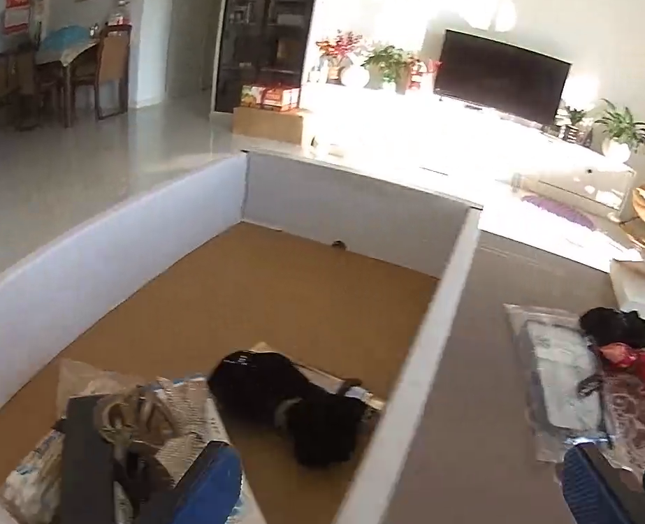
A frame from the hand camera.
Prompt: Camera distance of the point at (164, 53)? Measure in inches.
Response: Roughly 159.5 inches

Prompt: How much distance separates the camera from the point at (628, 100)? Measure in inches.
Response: Roughly 89.8 inches

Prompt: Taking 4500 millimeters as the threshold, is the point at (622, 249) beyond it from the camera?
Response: No

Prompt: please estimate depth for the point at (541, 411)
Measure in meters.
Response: Roughly 0.330 meters

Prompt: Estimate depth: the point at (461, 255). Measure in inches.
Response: Roughly 13.9 inches

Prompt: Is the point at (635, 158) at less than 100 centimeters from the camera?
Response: No

